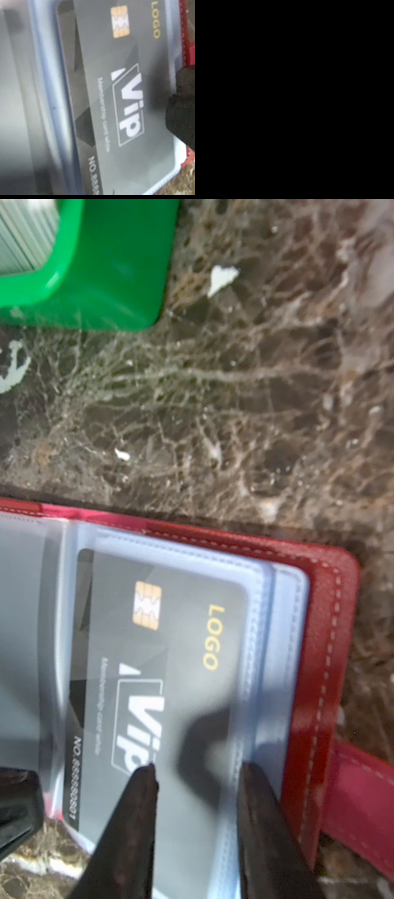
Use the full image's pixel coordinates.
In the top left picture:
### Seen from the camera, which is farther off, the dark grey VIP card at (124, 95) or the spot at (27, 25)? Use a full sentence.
Out of the dark grey VIP card at (124, 95) and the spot at (27, 25), the one further from the camera is the dark grey VIP card at (124, 95).

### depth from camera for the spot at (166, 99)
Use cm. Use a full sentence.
The depth of the spot at (166, 99) is 12.8 centimeters.

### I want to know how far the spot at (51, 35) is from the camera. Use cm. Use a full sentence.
The spot at (51, 35) lies at roughly 8.8 centimeters from the camera.

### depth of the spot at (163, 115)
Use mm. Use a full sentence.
The depth of the spot at (163, 115) is 128 millimeters.

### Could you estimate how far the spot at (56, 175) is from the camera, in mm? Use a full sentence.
The spot at (56, 175) appears at a camera distance of 101 millimeters.

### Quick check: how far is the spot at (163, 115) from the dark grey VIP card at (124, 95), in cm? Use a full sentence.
The segment joining the spot at (163, 115) and the dark grey VIP card at (124, 95) has a length of 2.8 centimeters.

